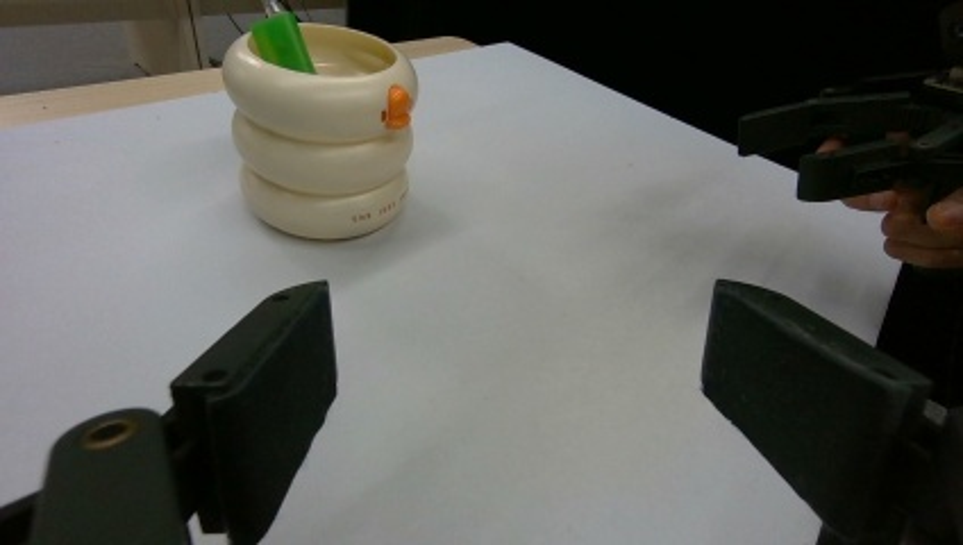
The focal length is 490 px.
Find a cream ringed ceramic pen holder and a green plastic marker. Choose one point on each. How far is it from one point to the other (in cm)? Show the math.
Cream ringed ceramic pen holder: at (319, 123), depth ~ 24.3 cm
Green plastic marker: at (275, 32), depth ~ 25.9 cm
Difference in the image plane ~ 6.0 cm
Depth difference = 25.9 - 24.3 = 1.6 cm
Total distance = sqrt(difference in the image plane**2 + depth difference**2) = sqrt(6.0**2 + 1.6**2) = 6.2 cm
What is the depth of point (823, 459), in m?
0.07
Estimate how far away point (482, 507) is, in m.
0.20
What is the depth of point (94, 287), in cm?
24.2
